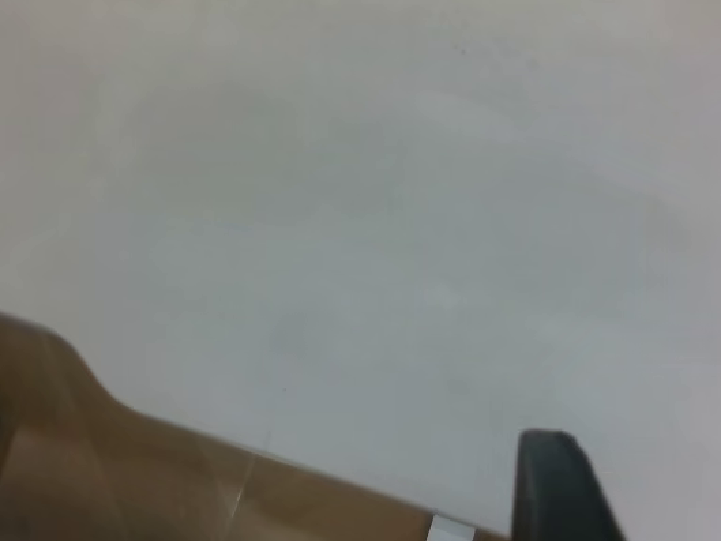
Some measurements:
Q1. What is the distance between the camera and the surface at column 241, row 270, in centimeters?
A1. About 42.4 cm

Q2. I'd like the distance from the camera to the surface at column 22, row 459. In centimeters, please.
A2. About 126.7 cm

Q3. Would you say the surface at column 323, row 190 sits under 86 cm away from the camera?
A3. Yes

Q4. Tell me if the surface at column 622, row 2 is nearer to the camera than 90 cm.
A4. Yes

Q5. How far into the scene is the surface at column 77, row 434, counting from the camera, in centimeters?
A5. About 127.5 cm

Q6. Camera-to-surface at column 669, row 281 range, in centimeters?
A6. About 43.2 cm

